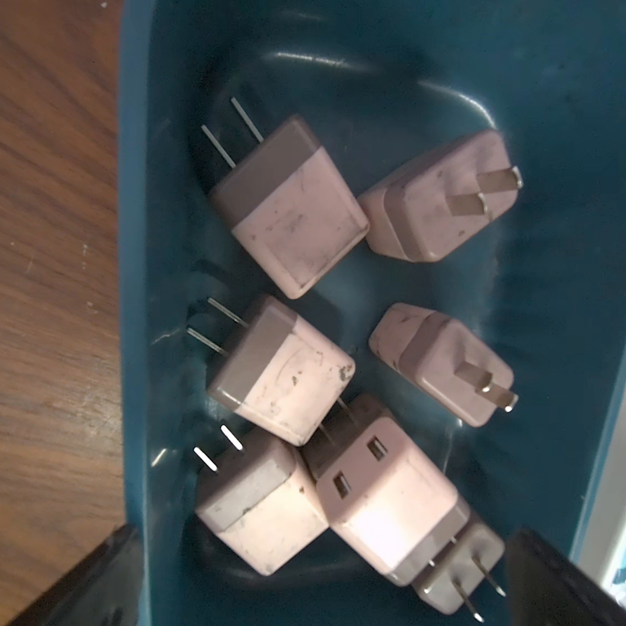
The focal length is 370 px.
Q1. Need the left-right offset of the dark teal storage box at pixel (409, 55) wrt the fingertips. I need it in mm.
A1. 35 mm right or so.

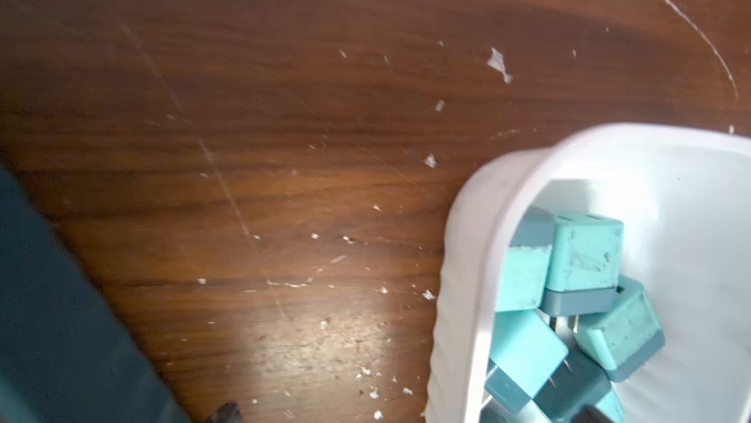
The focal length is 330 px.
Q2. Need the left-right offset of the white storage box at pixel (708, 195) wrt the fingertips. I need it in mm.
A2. 157 mm right or so.

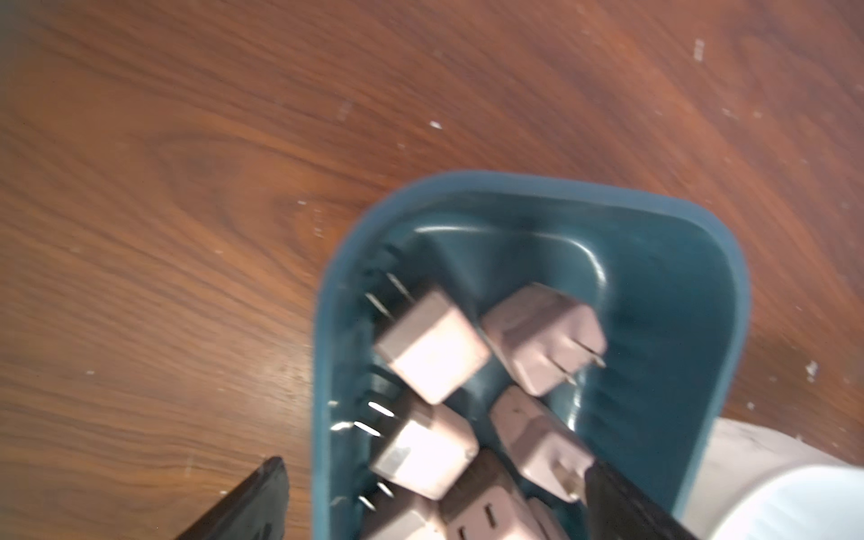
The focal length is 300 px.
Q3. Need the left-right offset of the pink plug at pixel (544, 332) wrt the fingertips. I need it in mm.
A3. 47 mm right or so.

